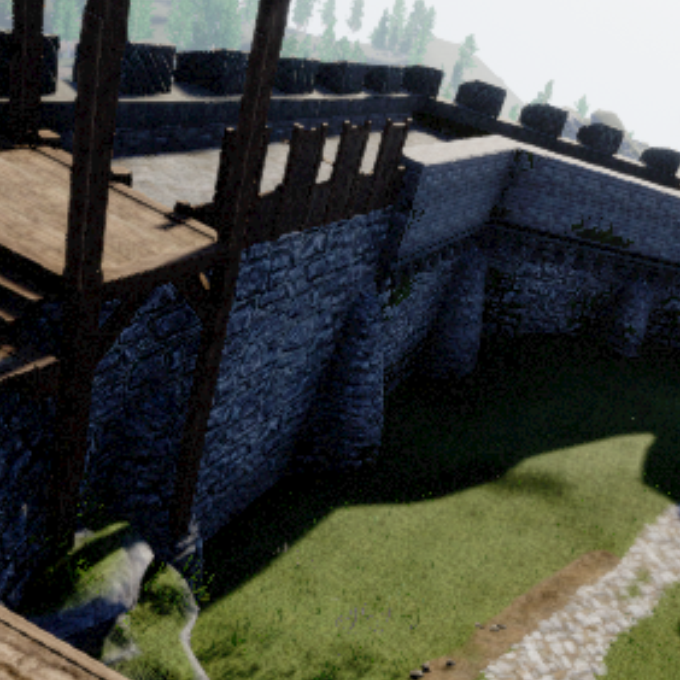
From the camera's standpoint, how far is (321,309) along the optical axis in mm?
20080

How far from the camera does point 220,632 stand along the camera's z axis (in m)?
15.5

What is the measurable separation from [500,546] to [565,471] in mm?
4608

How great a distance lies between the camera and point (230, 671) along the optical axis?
1442 centimetres

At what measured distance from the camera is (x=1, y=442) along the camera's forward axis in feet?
35.5

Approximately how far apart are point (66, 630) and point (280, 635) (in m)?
4.96

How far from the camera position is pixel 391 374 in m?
27.7

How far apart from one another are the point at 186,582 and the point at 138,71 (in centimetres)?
1019

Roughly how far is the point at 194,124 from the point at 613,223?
17.3 metres

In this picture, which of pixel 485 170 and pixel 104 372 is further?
pixel 485 170

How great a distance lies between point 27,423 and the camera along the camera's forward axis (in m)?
11.5

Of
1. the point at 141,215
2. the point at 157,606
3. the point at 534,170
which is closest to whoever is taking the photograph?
the point at 141,215

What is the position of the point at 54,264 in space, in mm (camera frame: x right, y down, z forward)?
(-3398, -828, 10817)

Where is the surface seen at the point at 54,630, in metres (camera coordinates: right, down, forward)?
(-4.01, 4.23, 11.63)

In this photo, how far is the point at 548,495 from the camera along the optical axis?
2228 cm

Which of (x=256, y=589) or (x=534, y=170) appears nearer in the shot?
(x=256, y=589)

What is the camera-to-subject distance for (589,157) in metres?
32.7

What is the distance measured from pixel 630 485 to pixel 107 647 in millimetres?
16093

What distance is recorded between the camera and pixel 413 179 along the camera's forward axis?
20.8 meters

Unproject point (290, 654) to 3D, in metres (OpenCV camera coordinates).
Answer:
(-0.97, 6.22, 14.96)

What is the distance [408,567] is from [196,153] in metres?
10.7

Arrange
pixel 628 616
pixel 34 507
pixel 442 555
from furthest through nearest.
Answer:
pixel 442 555 > pixel 628 616 > pixel 34 507

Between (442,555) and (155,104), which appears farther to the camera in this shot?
(442,555)
